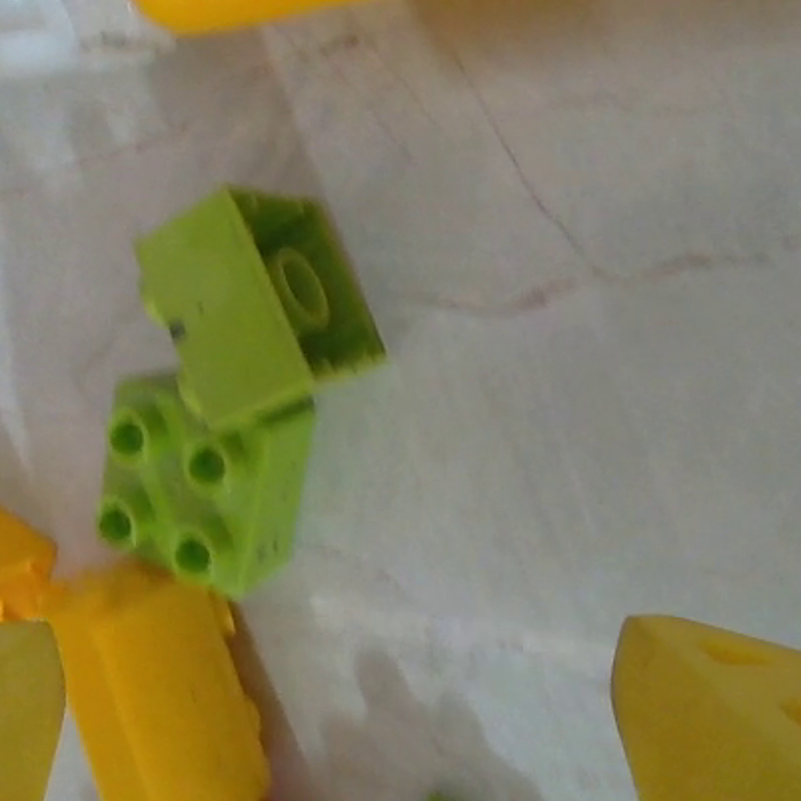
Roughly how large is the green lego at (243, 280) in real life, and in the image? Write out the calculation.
Real size ≈ 3.2 cm
Opposite edges: (208, 198), (297, 401)
Apparent size = √((297 - 208)² + (401 - 198)²) = 222 px
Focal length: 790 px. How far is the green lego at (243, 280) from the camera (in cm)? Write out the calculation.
Distance = focal length × real size / apparent size = 790 × 3.2 / 222 = 11.4 cm
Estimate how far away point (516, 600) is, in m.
0.134
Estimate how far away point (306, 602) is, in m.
0.151
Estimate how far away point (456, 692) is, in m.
0.141
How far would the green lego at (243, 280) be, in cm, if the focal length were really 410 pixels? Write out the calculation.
Distance = focal length × real size / apparent size = 410 × 3.2 / 222 = 5.9 cm
